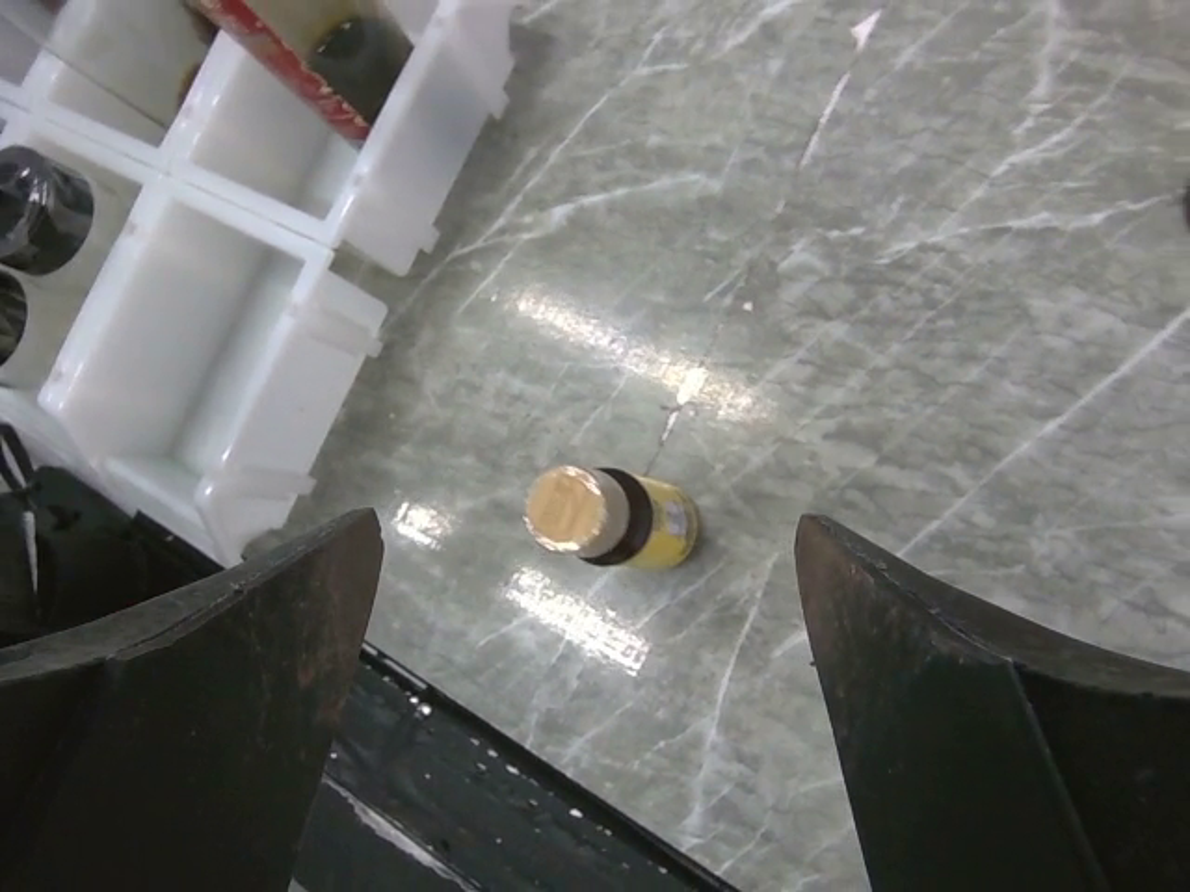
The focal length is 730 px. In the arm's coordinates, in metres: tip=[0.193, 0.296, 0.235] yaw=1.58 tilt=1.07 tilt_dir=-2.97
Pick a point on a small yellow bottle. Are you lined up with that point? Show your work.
Small yellow bottle: at (601, 515)
Going straight down, the gripper lands at: (730, 554)
Offset right in the picture ≈ -0.019 m
Offset up in the picture ≈ 0.008 m
Picture right, in the arm's axes = (cos(yaw), sin(yaw)) = (cos(1.58), sin(1.58)) = (-0.009, 1.000)
Picture up, in the arm's axes = (-sin(yaw), cos(yaw)) = (-1.000, -0.009)
Move = offset right × picture right + offset up × picture up = -0.019 × (-0.009, 1.000) + 0.008 × (-1.000, -0.009) = (-0.008, -0.019) m
New position = tip + move = (0.193, 0.296) + (-0.008, -0.019) = (0.185, 0.277) m
Length of the move = √((-0.008)² + (-0.019)²) = 0.021 m
Lined up (within 0.02 m)? 0.021 ≥ 0.02, so no
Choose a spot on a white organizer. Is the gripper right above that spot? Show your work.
White organizer: at (199, 376)
Going straight down, the gripper lands at: (730, 554)
Offset right in the picture ≈ -0.324 m
Offset up in the picture ≈ 0.110 m
Picture right, in the arm's axes = (cos(yaw), sin(yaw)) = (cos(1.58), sin(1.58)) = (-0.009, 1.000)
Picture up, in the arm's axes = (-sin(yaw), cos(yaw)) = (-1.000, -0.009)
Move = offset right × picture right + offset up × picture up = -0.324 × (-0.009, 1.000) + 0.110 × (-1.000, -0.009) = (-0.107, -0.325) m
New position = tip + move = (0.193, 0.296) + (-0.107, -0.325) = (0.086, -0.029) m
Length of the move = √((-0.107)² + (-0.325)²) = 0.342 m
Lined up (within 0.02 m)? 0.342 ≥ 0.02, so no
